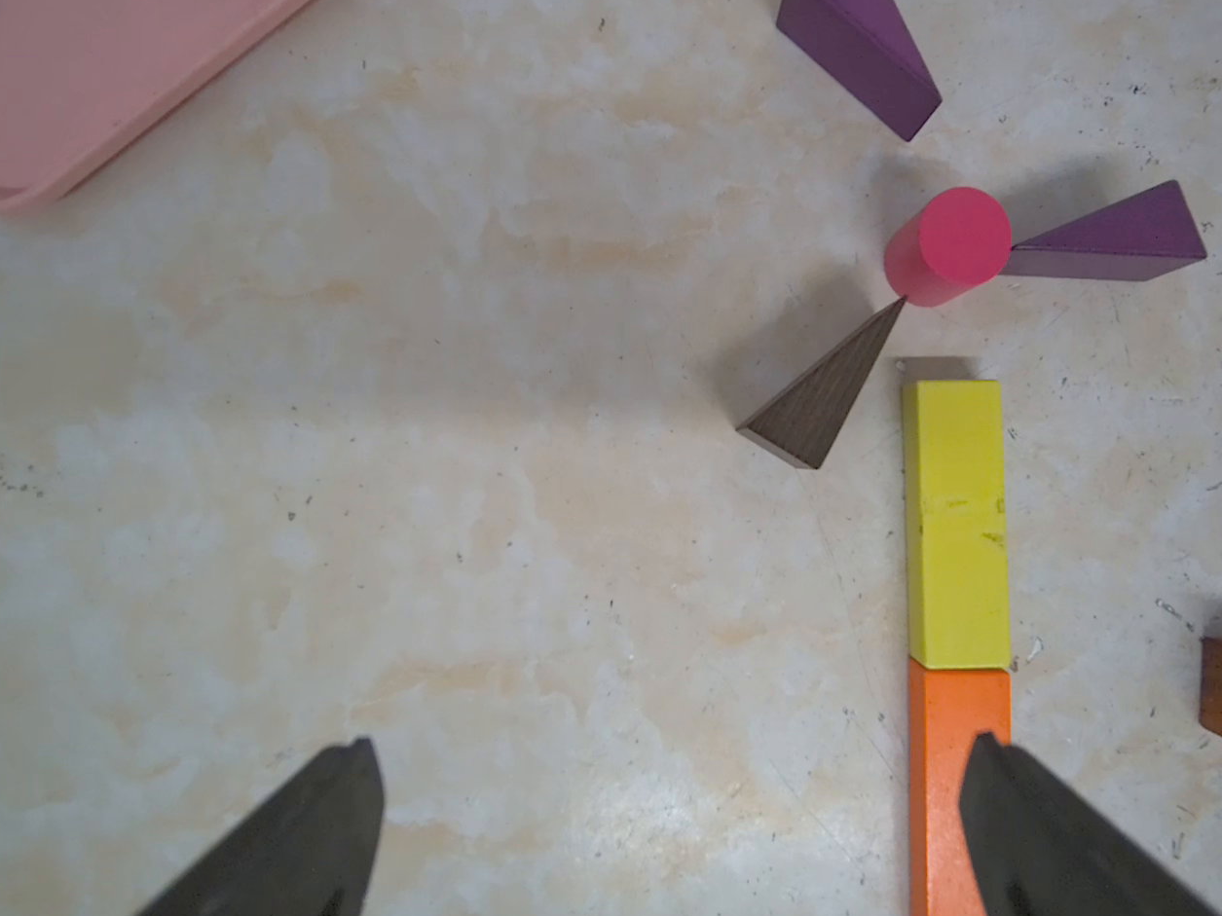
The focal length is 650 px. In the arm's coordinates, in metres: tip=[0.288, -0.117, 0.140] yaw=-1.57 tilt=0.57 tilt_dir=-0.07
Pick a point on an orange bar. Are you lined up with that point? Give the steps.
Orange bar: pixel (957, 699)
Spot straight below the gripper: (635, 590)
Offset right in the image ≈ 0.104 m
Offset up in the image ≈ -0.031 m
Image right, in the arm's axes = (cos(yaw), sin(yaw)) = (cos(-1.57), sin(-1.57)) = (0.001, -1.000)
Image up, in the arm's axes = (-sin(yaw), cos(yaw)) = (1.000, 0.001)
Move = offset right × image right + offset up × image up = 0.104 × (0.001, -1.000) + (-0.031) × (1.000, 0.001) = (-0.031, -0.104) m
Goal = tip + move = (0.288, -0.117) + (-0.031, -0.104) = (0.257, -0.221) m
Length of the move = √((-0.031)² + (-0.104)²) = 0.109 m
Lined up (within 0.02 m)? 0.109 ≥ 0.02, so no
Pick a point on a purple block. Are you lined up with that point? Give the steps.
Purple block: pixel (840, 18)
Spot straight below the gripper: (635, 590)
Offset right in the image ≈ 0.066 m
Offset up in the image ≈ 0.175 m
Image right, in the arm's axes = (cos(yaw), sin(yaw)) = (cos(-1.57), sin(-1.57)) = (0.001, -1.000)
Image up, in the arm's axes = (-sin(yaw), cos(yaw)) = (1.000, 0.001)
Move = offset right × image right + offset up × image up = 0.066 × (0.001, -1.000) + 0.175 × (1.000, 0.001) = (0.175, -0.066) m
Goal = tip + move = (0.288, -0.117) + (0.175, -0.066) = (0.463, -0.183) m
Length of the move = √(0.175² + (-0.066)²) = 0.187 m
Lined up (within 0.02 m)? 0.187 ≥ 0.02, so no
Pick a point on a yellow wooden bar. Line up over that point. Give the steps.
Yellow wooden bar: pixel (951, 440)
Spot straight below the gripper: (635, 590)
Offset right in the image ≈ 0.104 m
Offset up in the image ≈ 0.048 m
Image right, in the arm's axes = (cos(yaw), sin(yaw)) = (cos(-1.57), sin(-1.57)) = (0.001, -1.000)
Image up, in the arm's axes = (-sin(yaw), cos(yaw)) = (1.000, 0.001)
Move = offset right × image right + offset up × image up = 0.104 × (0.001, -1.000) + 0.048 × (1.000, 0.001) = (0.048, -0.104) m
Goal = tip + move = (0.288, -0.117) + (0.048, -0.104) = (0.336, -0.221) m
Length of the move = √(0.048² + (-0.104)²) = 0.115 m
Lined up to begin with (within 0.02 m)? 0.115 ≥ 0.02, so no
